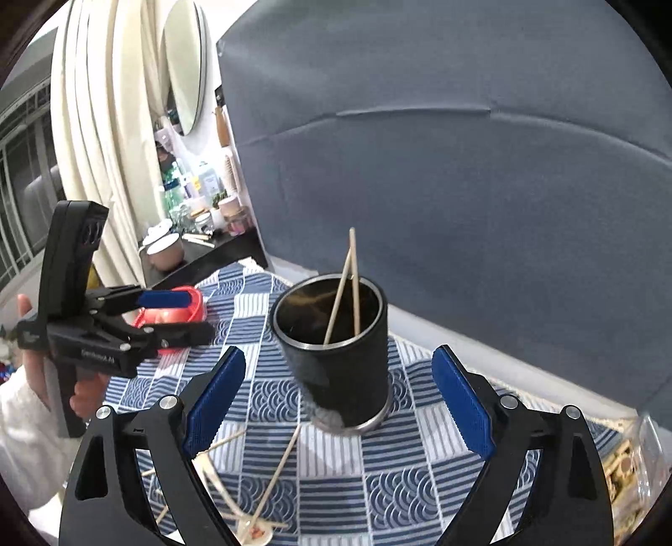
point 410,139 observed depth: 25.6 centimeters
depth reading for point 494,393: 7.2 centimeters
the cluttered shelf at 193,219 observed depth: 78.0 centimeters
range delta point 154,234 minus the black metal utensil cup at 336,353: 47.9 centimeters
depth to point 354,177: 34.9 centimeters
